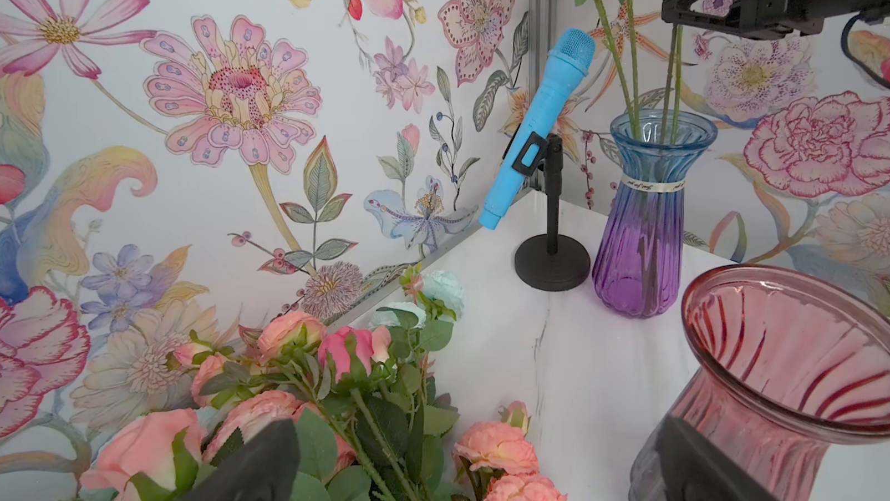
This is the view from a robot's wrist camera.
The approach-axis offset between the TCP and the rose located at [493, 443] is 133 millimetres.
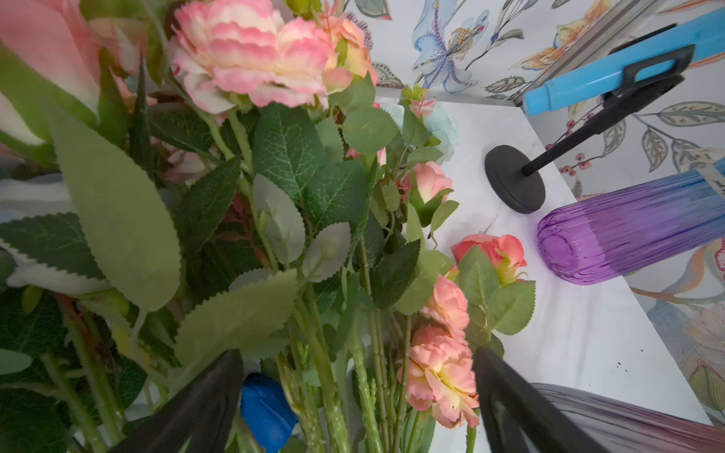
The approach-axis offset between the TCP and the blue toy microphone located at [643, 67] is 205 millimetres.
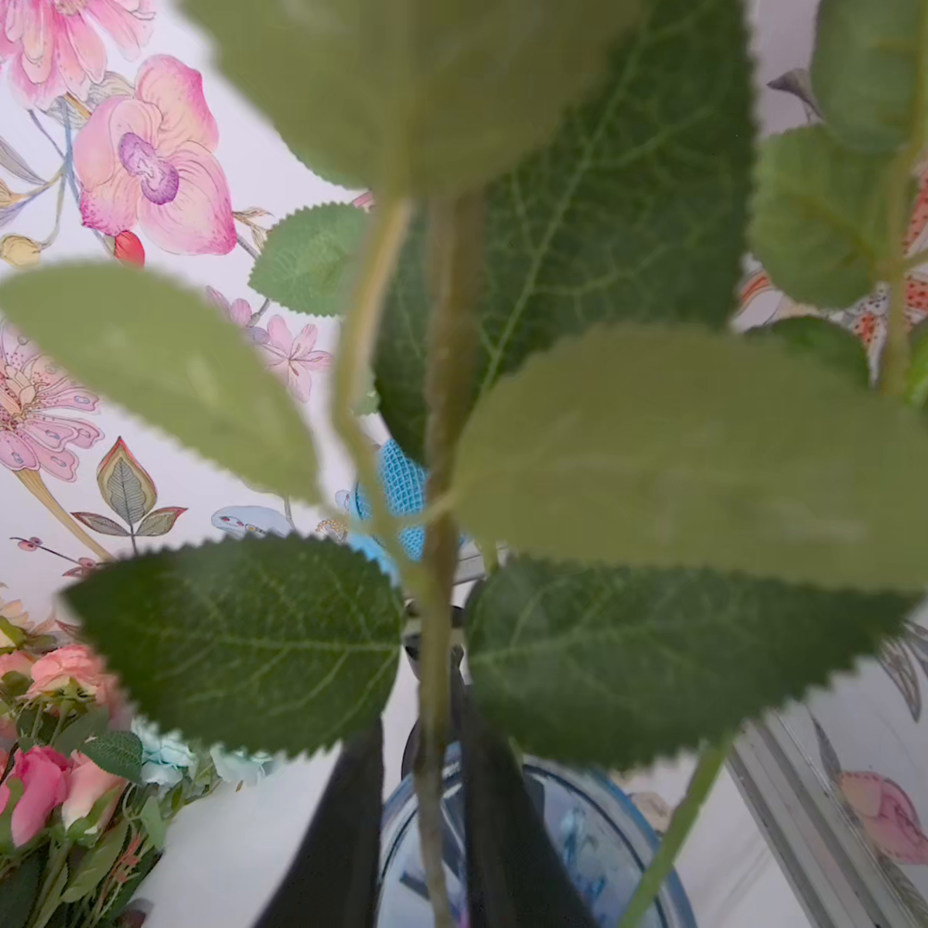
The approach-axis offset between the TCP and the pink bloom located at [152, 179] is 269 millimetres.
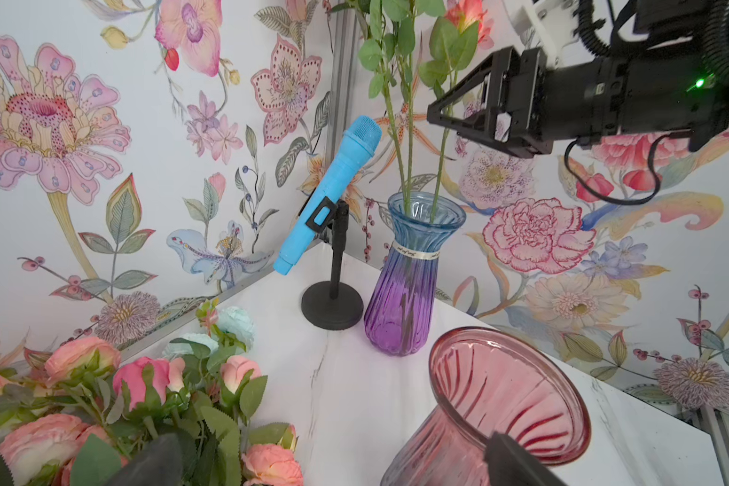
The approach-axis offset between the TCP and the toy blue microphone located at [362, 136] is 375 millimetres.
